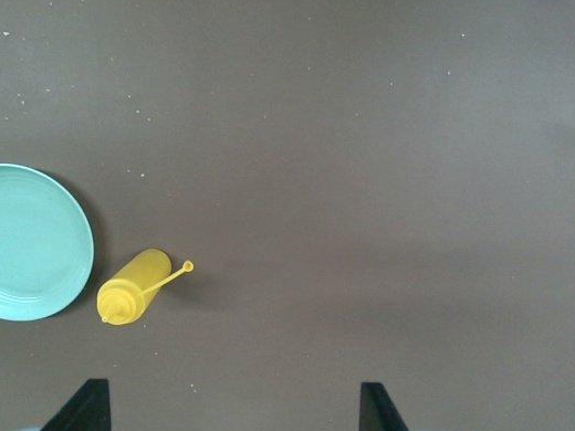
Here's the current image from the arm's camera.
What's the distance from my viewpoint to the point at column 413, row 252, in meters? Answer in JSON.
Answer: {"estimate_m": 0.562}
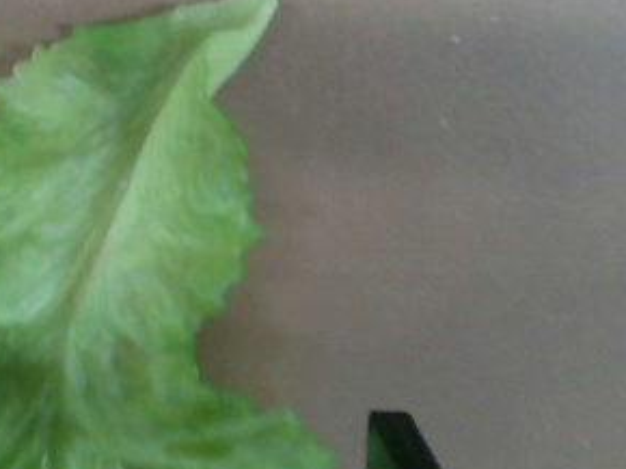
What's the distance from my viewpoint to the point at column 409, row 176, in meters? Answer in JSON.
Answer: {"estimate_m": 0.182}
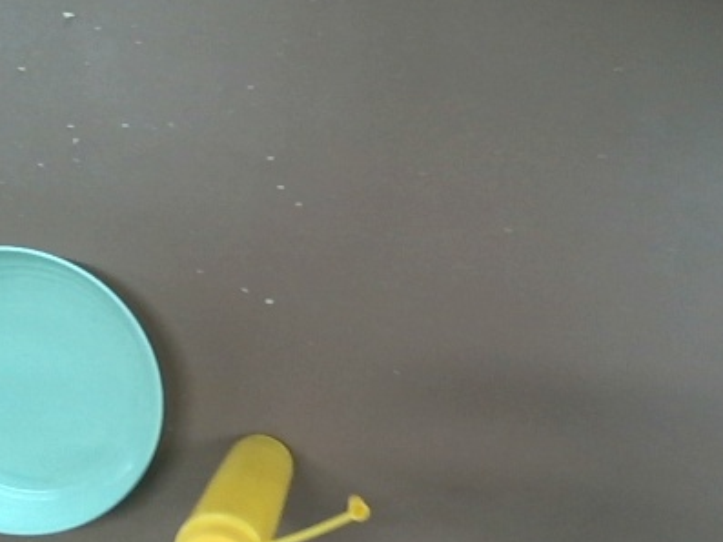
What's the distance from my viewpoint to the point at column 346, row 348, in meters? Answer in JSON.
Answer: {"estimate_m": 0.476}
